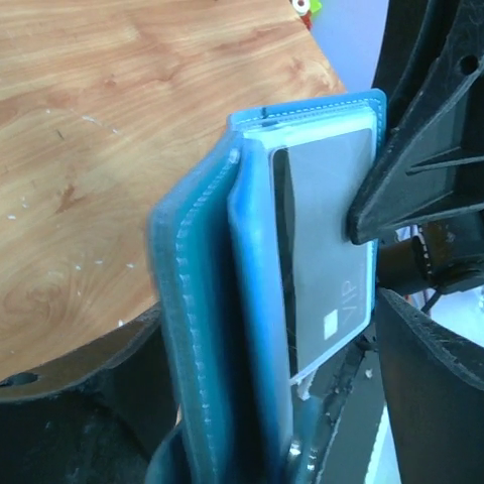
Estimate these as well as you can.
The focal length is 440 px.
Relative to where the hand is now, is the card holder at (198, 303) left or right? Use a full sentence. The side of the gripper that the card holder at (198, 303) is on is the left.
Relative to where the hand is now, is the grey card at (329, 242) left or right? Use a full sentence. The side of the gripper that the grey card at (329, 242) is on is the right.
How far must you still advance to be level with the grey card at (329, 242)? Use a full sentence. The fingertips would draw level with the grey card at (329, 242) after a forward move of 0.021 m.
